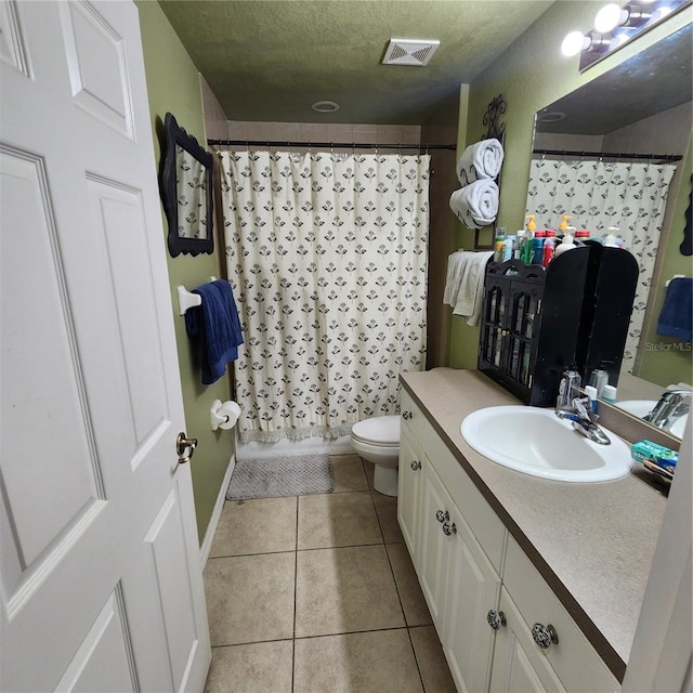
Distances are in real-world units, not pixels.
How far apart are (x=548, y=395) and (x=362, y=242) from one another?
1425 millimetres

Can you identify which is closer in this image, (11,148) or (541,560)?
(11,148)

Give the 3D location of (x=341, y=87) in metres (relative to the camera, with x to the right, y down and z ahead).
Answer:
(-0.03, -1.44, 2.06)

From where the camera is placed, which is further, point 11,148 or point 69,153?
point 69,153

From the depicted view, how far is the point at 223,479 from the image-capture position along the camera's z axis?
2.26 m

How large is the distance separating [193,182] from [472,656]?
201cm

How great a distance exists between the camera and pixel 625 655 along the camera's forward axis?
0.52 m

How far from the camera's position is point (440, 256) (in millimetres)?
2465

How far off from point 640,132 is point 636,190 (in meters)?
0.16

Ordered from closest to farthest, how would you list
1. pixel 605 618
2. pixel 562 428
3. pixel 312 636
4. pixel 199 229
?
pixel 605 618
pixel 562 428
pixel 312 636
pixel 199 229

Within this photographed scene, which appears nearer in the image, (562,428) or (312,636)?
(562,428)

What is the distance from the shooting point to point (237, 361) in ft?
7.92

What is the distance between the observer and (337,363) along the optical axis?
8.16 feet

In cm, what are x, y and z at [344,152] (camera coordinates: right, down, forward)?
(-1, -140, 267)

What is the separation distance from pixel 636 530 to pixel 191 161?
6.41 ft

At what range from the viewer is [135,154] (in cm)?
83

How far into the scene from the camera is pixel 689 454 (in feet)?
1.06

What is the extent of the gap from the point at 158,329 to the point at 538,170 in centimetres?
149

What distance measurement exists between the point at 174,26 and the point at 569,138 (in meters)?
1.61

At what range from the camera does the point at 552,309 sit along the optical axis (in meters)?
1.29

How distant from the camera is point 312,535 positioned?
76.8 inches

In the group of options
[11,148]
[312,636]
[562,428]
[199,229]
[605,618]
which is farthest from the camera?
[199,229]

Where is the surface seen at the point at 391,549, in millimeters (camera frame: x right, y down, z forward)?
(224, 1014, 1847)
